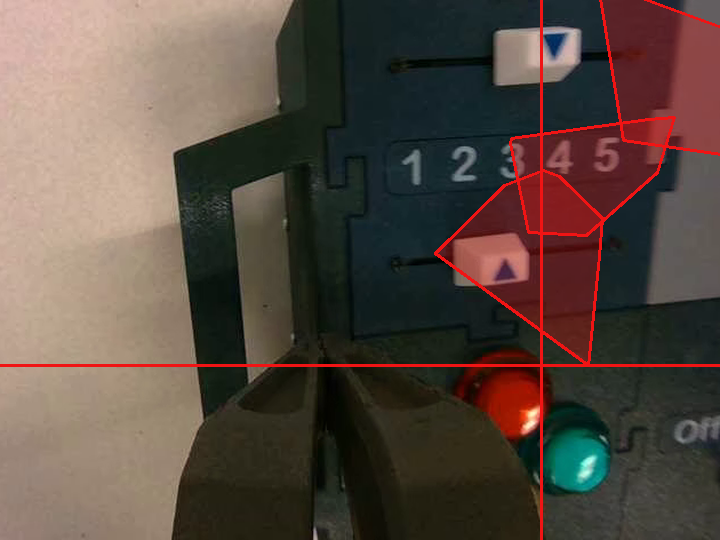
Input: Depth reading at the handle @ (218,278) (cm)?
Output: 14.4 centimeters
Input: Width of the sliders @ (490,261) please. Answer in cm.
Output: 2.1 centimeters
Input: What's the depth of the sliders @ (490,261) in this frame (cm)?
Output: 13.6 centimeters
